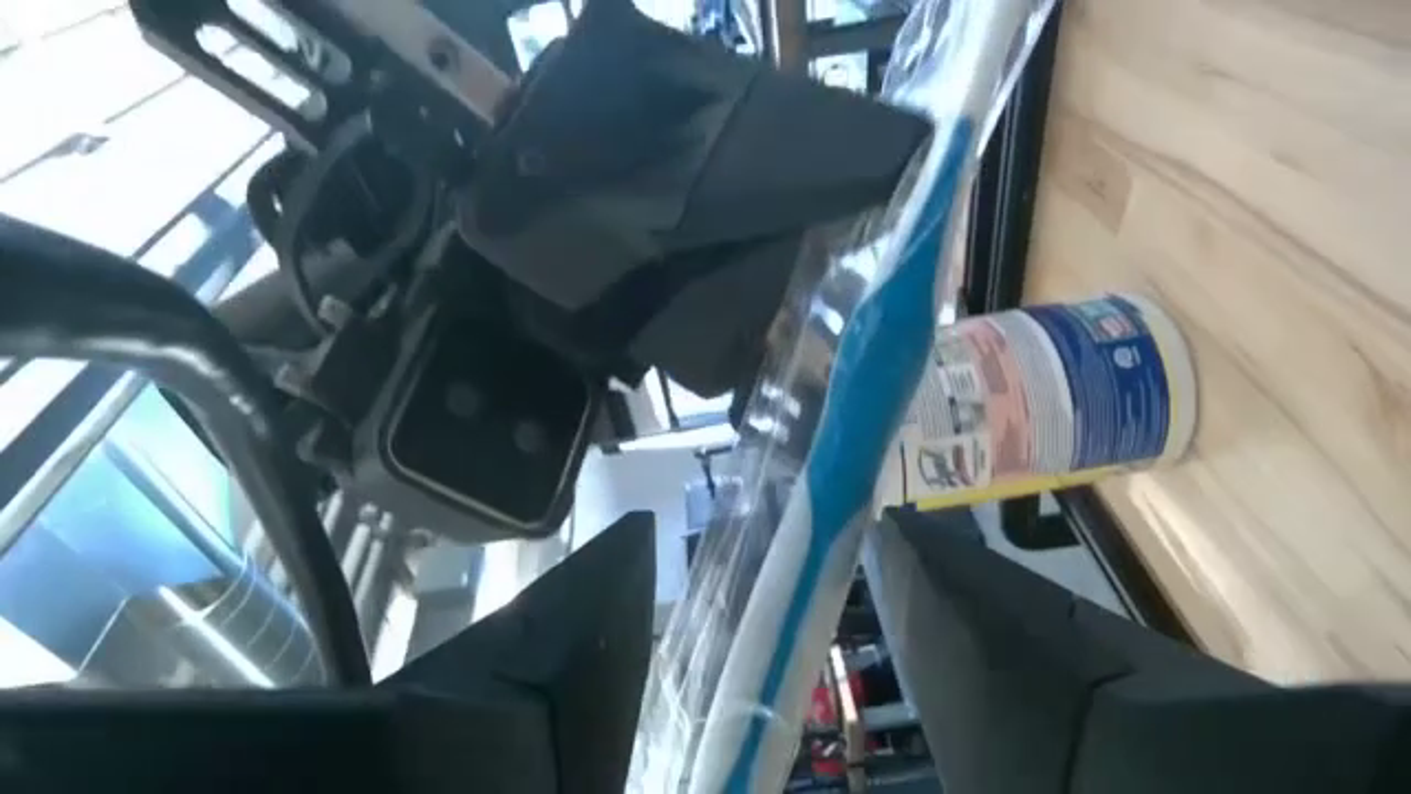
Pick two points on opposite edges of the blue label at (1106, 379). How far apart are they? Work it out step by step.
Physical size ≈ 9.2 cm
Edge pixels: (1083, 302), (1132, 463)
Apparent size = √((1132 - 1083)² + (463 - 302)²) = 168 px
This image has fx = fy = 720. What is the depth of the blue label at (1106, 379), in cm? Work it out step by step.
Depth = focal length · physical size / apparent size = 720 · 9.2 / 168 = 39.4 cm
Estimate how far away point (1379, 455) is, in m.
0.273
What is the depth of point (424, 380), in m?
0.156
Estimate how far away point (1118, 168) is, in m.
0.408
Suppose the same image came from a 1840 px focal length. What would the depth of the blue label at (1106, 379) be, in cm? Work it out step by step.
Depth = focal length · physical size / apparent size = 1840 · 9.2 / 168 = 100.8 cm
